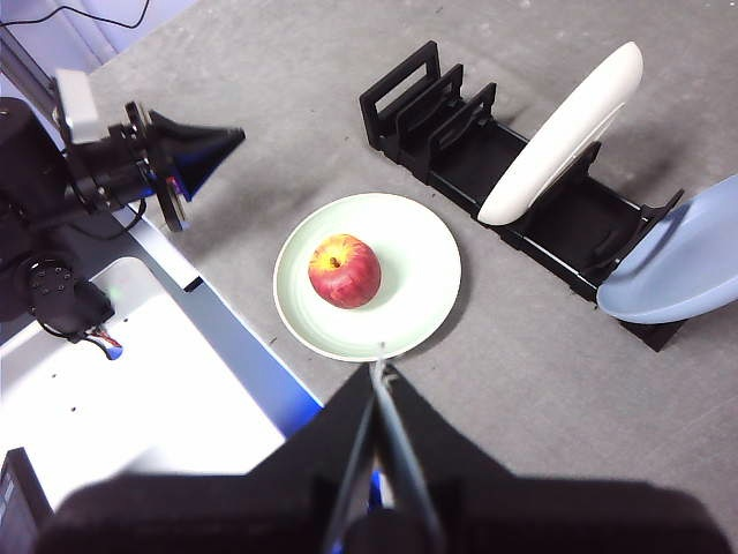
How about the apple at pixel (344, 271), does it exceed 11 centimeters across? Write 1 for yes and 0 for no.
0
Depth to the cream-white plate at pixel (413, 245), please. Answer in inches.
~23 inches.
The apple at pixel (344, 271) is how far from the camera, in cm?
~50 centimeters.
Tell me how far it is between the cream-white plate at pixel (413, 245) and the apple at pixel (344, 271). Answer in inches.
~4 inches.
